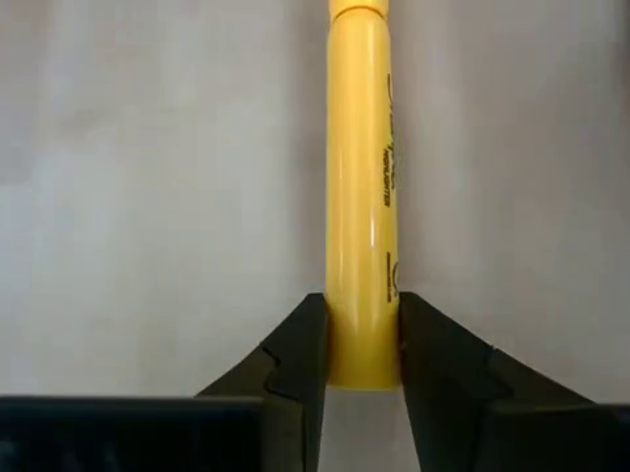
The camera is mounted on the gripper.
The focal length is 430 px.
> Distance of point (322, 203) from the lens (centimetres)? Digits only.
13.4
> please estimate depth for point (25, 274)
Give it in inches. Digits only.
5.7
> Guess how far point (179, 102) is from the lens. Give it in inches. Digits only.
5.9
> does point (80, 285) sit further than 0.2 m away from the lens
nope
